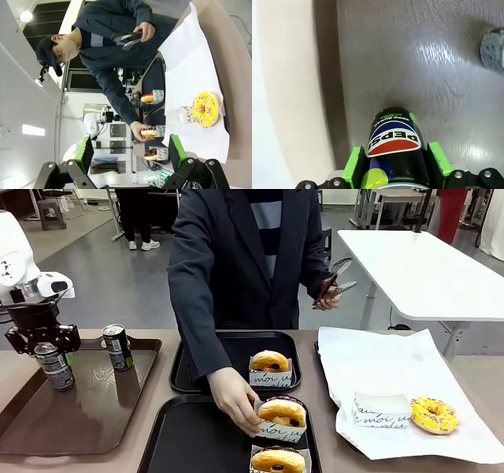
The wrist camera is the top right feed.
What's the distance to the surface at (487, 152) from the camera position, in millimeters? 240 mm
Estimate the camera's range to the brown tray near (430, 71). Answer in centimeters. 20.7 cm
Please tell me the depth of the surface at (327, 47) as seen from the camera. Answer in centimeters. 19.1 cm
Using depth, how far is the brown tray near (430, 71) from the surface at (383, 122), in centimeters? 8.3 cm
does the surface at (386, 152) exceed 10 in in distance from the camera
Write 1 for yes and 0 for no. 0
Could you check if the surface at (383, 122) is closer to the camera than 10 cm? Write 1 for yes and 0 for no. 0
